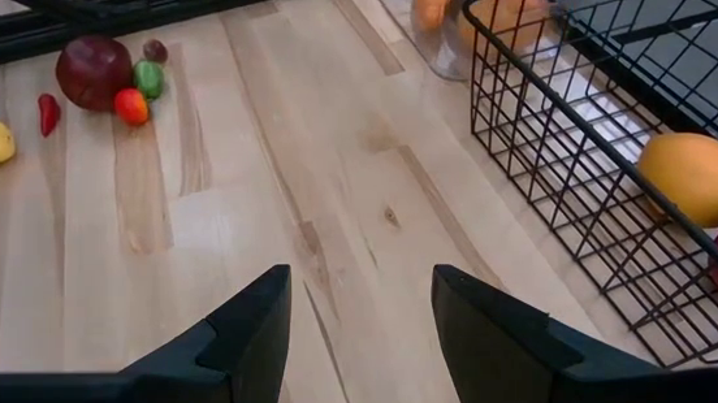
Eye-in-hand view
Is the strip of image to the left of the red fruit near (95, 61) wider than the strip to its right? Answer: no
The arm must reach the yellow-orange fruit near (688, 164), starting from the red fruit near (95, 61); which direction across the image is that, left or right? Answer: right
